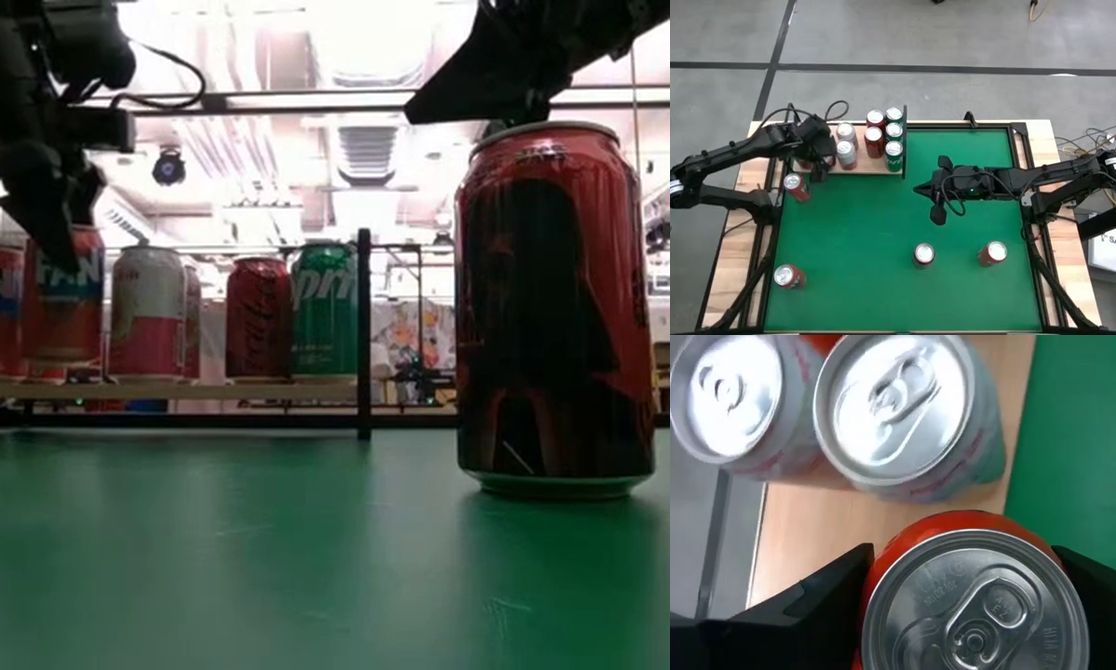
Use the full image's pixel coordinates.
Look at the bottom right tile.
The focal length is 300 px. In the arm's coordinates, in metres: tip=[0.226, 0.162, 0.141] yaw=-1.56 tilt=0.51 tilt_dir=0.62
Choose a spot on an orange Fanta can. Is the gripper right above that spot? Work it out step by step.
Orange Fanta can: pixel (974, 605)
Going straight down, the gripper lands at: (962, 558)
Offset right in the image ~ 0.010 m
Offset up in the image ~ -0.008 m
Image right, in the arm's axes = (cos(yaw), sin(yaw)) = (cos(-1.56), sin(-1.56)) = (0.011, -1.000)
Image up, in the arm's axes = (-sin(yaw), cos(yaw)) = (1.000, 0.011)
Move = offset right * image right + offset up * image up = 0.010 * (0.011, -1.000) + (-0.008) * (1.000, 0.011) = (-0.008, -0.010) m
Target = tip + move = (0.226, 0.162) + (-0.008, -0.010) = (0.218, 0.152) m
Length of the move = sqrt((-0.008)**2 + (-0.010)**2) = 0.013 m
Lined up (within 0.02 m)? 0.013 < 0.02, so yes
